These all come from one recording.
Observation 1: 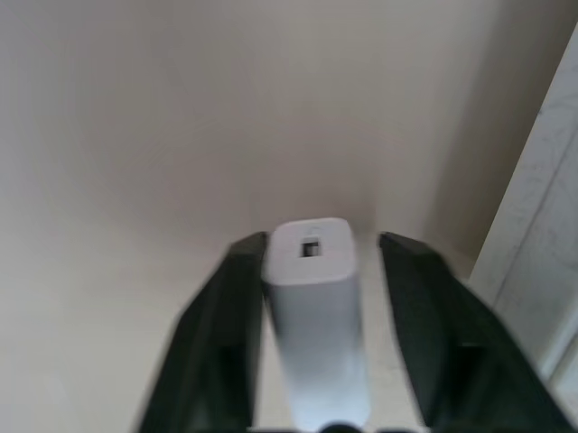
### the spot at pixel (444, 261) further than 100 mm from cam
No

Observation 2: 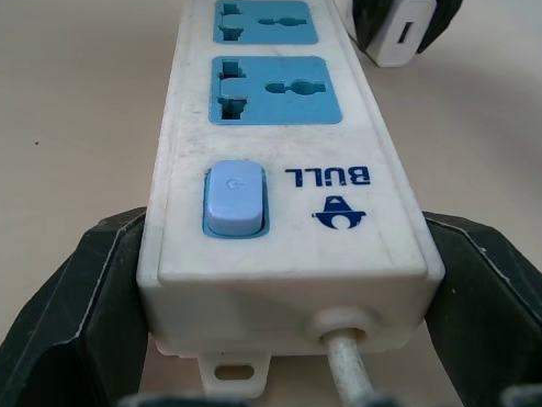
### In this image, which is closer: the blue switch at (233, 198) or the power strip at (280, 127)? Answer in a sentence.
Between the blue switch at (233, 198) and the power strip at (280, 127), the one closer to the camera is the blue switch.

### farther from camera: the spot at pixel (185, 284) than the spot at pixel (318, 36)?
No

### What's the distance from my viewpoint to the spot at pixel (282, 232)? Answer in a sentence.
From where the picture was taken, the spot at pixel (282, 232) is about 78 mm away.

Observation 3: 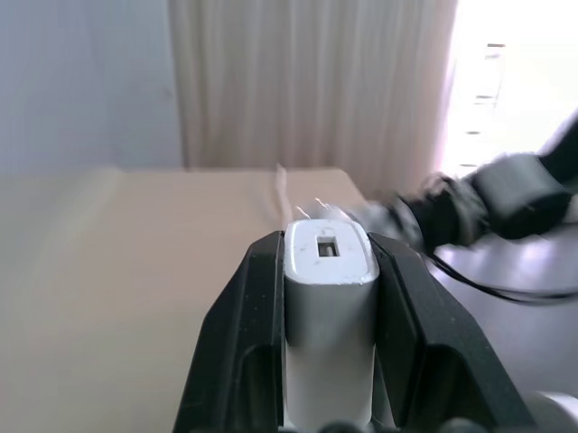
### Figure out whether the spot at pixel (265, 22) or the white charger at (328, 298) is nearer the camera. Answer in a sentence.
Looking at the white charger at (328, 298) and the spot at pixel (265, 22), what sits nearer the lens is the white charger at (328, 298).

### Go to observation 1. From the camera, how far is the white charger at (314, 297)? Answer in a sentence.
The photo places the white charger at (314, 297) at a depth of 85 mm.

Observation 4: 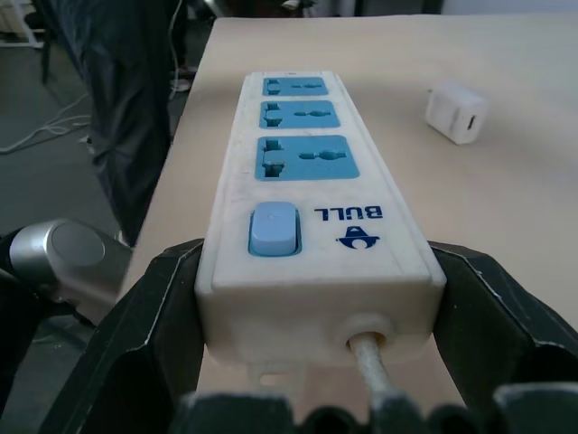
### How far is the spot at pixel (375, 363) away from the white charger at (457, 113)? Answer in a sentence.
Going straight from the spot at pixel (375, 363) to the white charger at (457, 113) covers 263 mm.

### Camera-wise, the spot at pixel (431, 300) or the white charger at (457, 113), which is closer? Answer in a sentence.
Checking the spot at pixel (431, 300) against the white charger at (457, 113), the one with less depth is the spot at pixel (431, 300).

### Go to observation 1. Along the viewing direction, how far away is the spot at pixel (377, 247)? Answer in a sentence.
The estimated depth of the spot at pixel (377, 247) from the camera is 112 mm.

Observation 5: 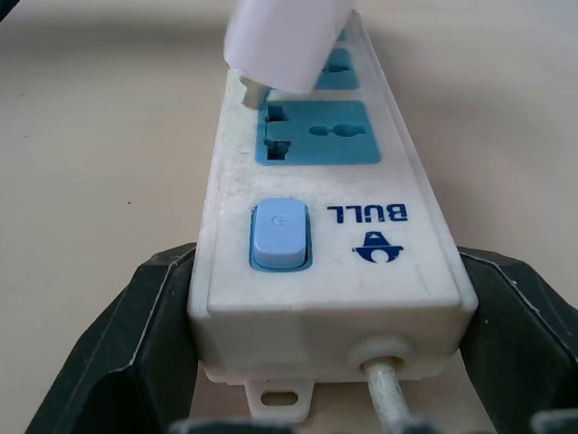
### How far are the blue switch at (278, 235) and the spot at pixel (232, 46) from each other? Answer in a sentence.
The distance from the blue switch at (278, 235) to the spot at pixel (232, 46) is 46 mm.

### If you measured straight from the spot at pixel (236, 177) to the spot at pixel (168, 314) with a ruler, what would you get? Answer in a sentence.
Measured in 3D, the distance from the spot at pixel (236, 177) to the spot at pixel (168, 314) is 40 mm.

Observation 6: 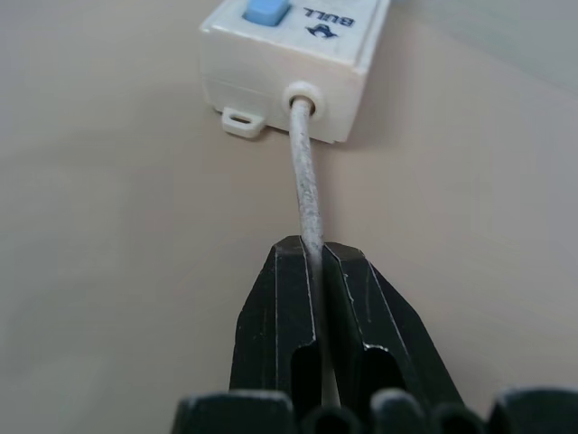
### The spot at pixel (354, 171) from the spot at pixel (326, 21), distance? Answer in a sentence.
Measured in 3D, the distance from the spot at pixel (354, 171) to the spot at pixel (326, 21) is 58 mm.

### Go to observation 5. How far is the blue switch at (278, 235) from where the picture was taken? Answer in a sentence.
The range from the camera to the blue switch at (278, 235) is 79 mm.

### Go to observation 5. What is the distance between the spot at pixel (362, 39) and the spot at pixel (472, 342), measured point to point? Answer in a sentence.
The estimated distance from the spot at pixel (472, 342) to the spot at pixel (362, 39) is 126 mm.

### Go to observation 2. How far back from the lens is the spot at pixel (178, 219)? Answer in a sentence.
The range from the camera to the spot at pixel (178, 219) is 78 mm.

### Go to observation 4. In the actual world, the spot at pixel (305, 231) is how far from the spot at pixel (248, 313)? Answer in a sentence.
Going straight from the spot at pixel (305, 231) to the spot at pixel (248, 313) covers 23 mm.

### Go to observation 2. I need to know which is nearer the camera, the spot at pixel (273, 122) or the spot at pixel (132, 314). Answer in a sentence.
Comparing the spot at pixel (273, 122) and the spot at pixel (132, 314), the smaller distance from the camera belongs to the spot at pixel (132, 314).

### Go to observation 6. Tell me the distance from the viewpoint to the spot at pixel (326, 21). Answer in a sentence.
Relative to the camera, the spot at pixel (326, 21) sits at a depth of 135 mm.

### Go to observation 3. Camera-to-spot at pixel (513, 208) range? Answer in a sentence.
The spot at pixel (513, 208) has a depth from the camera of 280 mm.

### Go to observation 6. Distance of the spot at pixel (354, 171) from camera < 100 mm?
No

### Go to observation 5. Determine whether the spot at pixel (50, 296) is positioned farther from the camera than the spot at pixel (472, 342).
Yes

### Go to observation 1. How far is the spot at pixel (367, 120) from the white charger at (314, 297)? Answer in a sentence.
Measured in 3D, the distance from the spot at pixel (367, 120) to the white charger at (314, 297) is 51 mm.

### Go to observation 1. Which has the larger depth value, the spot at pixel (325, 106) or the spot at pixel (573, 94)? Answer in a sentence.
Checking the spot at pixel (325, 106) against the spot at pixel (573, 94), the farther from the camera turns out to be the spot at pixel (325, 106).

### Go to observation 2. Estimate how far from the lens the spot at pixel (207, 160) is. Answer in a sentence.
The spot at pixel (207, 160) has a depth from the camera of 89 mm.

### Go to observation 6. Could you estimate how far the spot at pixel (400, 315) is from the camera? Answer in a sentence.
The spot at pixel (400, 315) appears at a camera distance of 66 mm.

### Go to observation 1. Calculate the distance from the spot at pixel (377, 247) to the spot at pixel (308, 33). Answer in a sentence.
Measured point to point, the spot at pixel (377, 247) and the spot at pixel (308, 33) are 65 mm apart.

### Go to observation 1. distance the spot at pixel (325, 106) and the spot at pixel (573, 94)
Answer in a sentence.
A straight line from the spot at pixel (325, 106) to the spot at pixel (573, 94) would be 56 mm long.

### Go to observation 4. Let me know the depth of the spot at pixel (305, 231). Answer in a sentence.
Seen from the camera, the spot at pixel (305, 231) lies at a depth of 86 mm.

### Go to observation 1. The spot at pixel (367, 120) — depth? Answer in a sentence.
Relative to the camera, the spot at pixel (367, 120) sits at a depth of 99 mm.

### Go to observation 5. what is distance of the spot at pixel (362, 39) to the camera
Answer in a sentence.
Looking through the camera, the spot at pixel (362, 39) is about 162 mm away.

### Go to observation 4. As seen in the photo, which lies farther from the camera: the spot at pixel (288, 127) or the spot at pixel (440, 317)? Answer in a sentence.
Of the spot at pixel (288, 127) and the spot at pixel (440, 317), the camera is farther from the spot at pixel (288, 127).

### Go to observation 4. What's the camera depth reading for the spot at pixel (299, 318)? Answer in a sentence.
The spot at pixel (299, 318) has a depth from the camera of 78 mm.

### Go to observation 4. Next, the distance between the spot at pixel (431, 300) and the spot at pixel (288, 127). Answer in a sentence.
The 3D distance between the spot at pixel (431, 300) and the spot at pixel (288, 127) comes to 86 mm.

